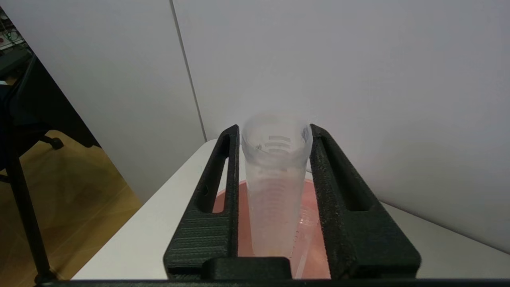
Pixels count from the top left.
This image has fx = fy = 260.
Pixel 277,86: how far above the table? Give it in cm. 11.6 centimetres
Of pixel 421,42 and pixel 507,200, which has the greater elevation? pixel 421,42
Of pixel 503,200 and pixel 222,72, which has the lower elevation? pixel 503,200
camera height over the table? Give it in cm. 26.2 centimetres
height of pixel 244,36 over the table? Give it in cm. 16.0 centimetres
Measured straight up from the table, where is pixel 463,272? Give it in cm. 0.0 centimetres
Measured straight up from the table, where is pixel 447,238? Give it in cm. 0.0 centimetres
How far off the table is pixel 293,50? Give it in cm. 15.6 centimetres
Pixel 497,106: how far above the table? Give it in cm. 14.6 centimetres
